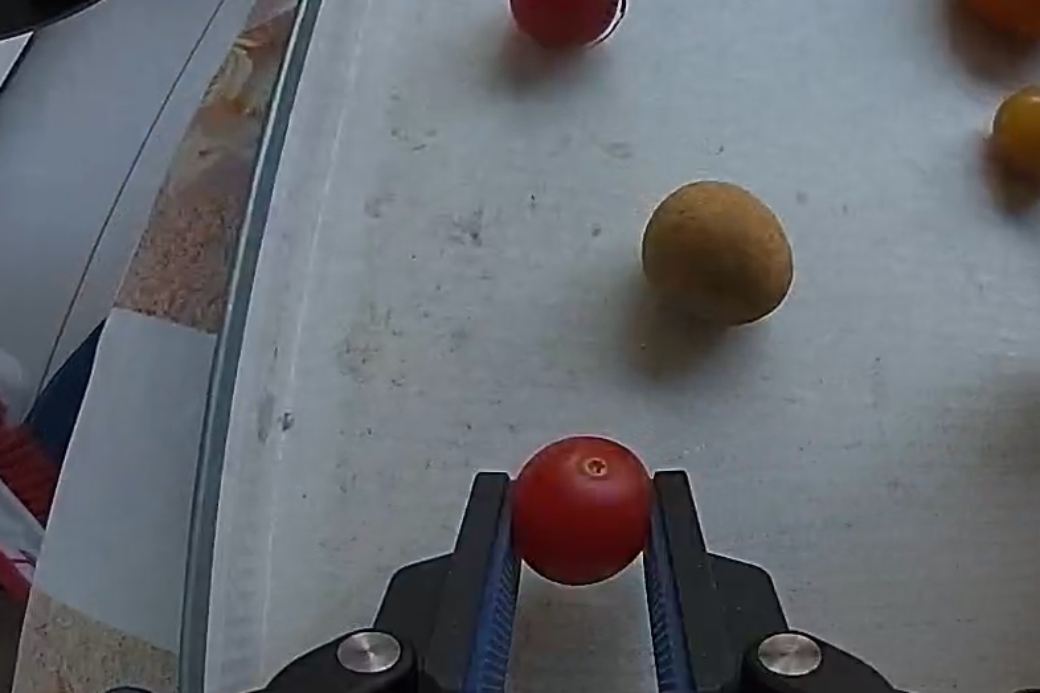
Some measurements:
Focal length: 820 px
- How wide does the hand have to open to take the red cherry tomato seen at [578, 503]? Answer in millimetres. Return JSON.
- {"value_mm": 19}
- i need the depth for the white tray
Answer in millimetres. Return JSON.
- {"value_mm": 145}
- Give me the range from the camera to the red cherry tomato seen at [578, 503]. Answer in millimetres. Return JSON.
- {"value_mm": 107}
